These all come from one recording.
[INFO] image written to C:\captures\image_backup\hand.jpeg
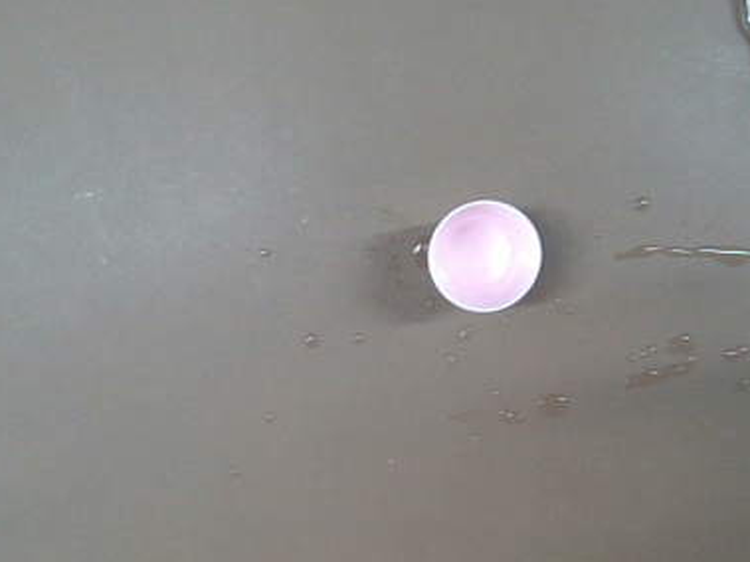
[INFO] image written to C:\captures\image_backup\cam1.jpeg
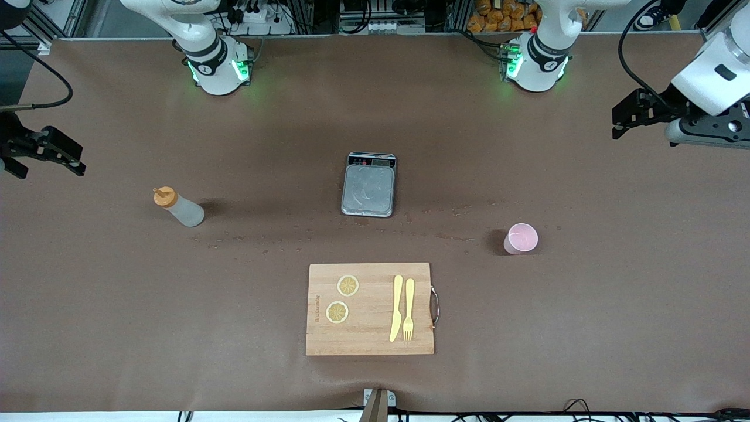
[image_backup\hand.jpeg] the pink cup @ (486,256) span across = 9 cm.
